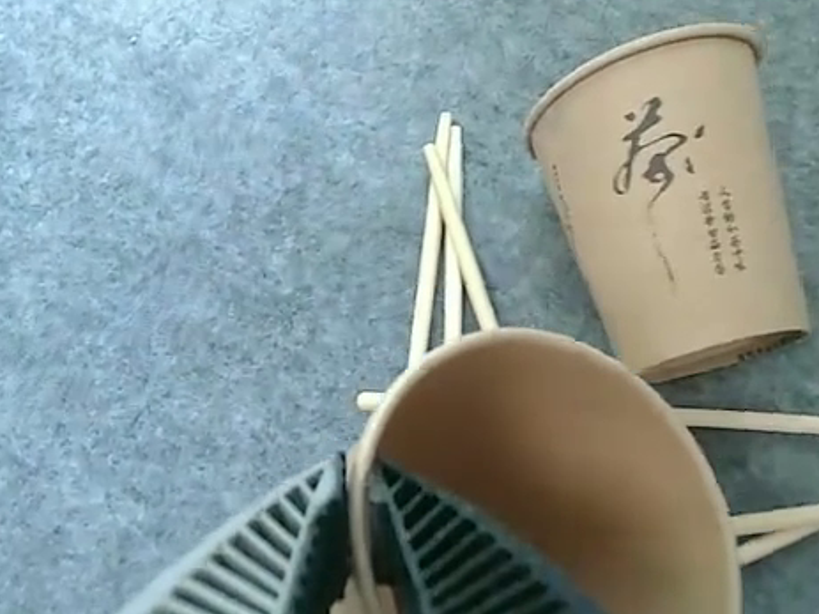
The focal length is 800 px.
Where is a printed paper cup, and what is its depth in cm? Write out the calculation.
Pixel: (674, 202)
Opposite edges: (568, 240), (777, 170)
Size in pixels = sqrt((777 - 568)^2 + (240 - 170)^2) = 220 px
Real size ≈ 5.3 cm
Depth = focal length * real size / size in pixels = 800 * 5.3 / 220 = 19.3 cm
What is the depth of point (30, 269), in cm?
23.3
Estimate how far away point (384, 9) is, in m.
0.255
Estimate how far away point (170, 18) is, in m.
0.251
